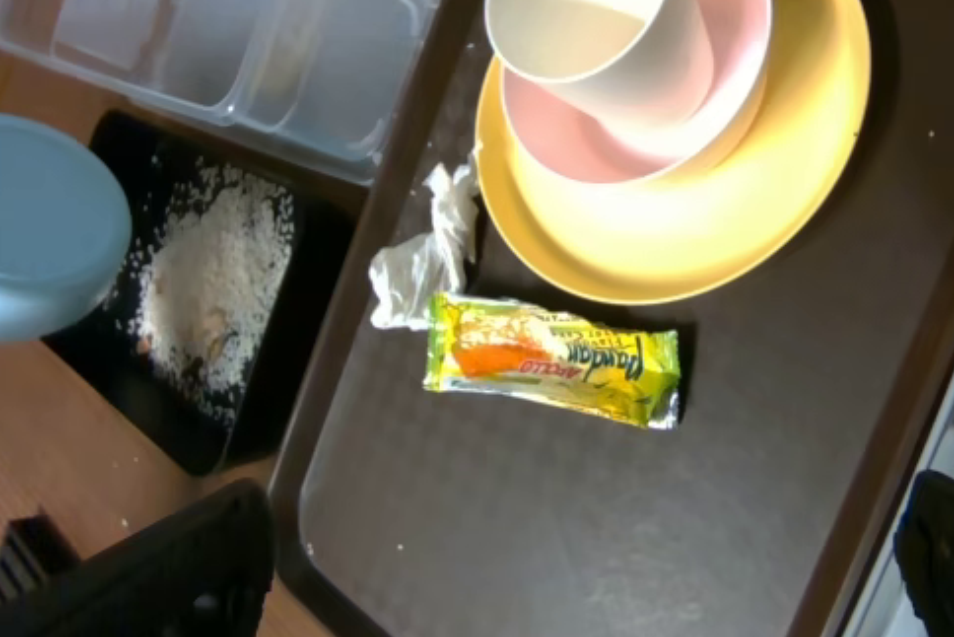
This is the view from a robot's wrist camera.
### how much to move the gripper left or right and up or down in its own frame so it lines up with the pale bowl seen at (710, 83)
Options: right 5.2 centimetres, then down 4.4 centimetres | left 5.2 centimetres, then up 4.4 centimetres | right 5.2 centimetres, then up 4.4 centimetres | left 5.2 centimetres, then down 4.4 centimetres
right 5.2 centimetres, then up 4.4 centimetres

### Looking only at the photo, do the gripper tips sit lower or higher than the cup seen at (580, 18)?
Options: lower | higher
lower

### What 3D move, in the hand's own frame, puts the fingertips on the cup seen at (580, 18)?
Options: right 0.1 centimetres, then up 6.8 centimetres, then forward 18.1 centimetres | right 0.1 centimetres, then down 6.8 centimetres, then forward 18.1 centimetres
right 0.1 centimetres, then up 6.8 centimetres, then forward 18.1 centimetres

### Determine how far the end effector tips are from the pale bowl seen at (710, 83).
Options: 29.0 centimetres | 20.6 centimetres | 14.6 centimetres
20.6 centimetres

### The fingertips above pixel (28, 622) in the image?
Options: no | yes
yes

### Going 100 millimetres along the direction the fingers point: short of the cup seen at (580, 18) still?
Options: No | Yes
Yes

